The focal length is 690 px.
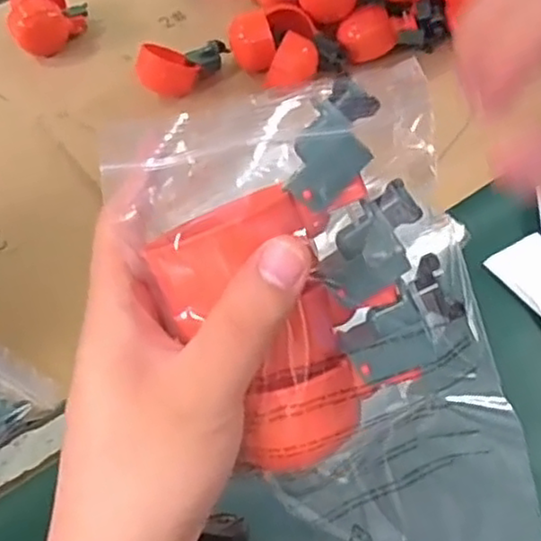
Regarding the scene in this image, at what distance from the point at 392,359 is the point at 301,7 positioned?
21.59 inches

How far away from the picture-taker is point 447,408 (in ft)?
0.925

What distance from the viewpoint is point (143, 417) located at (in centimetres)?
22.6

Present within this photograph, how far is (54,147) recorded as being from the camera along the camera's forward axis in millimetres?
702

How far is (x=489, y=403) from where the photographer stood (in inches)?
11.03

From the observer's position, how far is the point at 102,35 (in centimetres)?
83.0

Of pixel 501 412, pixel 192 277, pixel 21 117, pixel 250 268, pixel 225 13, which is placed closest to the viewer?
pixel 250 268

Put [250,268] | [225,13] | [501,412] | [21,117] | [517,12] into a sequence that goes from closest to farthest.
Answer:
[517,12] → [250,268] → [501,412] → [21,117] → [225,13]

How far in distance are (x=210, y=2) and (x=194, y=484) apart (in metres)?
0.741

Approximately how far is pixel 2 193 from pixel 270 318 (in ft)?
1.722

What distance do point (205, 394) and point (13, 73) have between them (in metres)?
0.678

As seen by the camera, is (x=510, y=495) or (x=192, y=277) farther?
(x=510, y=495)

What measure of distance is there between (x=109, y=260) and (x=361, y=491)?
14.0 centimetres

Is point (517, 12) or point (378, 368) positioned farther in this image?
point (378, 368)

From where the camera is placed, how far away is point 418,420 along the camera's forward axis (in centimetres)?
28.3

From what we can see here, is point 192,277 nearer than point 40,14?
Yes

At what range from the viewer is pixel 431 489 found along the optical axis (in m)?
0.291

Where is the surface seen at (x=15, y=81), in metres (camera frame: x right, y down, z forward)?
(-0.284, -0.212, 0.775)

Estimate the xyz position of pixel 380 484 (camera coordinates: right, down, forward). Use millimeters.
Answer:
(46, 89, 289)

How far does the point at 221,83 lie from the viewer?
2.450ft

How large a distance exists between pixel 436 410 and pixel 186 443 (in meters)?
0.111

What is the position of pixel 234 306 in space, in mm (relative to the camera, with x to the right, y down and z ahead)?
(-11, 11, 221)

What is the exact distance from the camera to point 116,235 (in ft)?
0.860
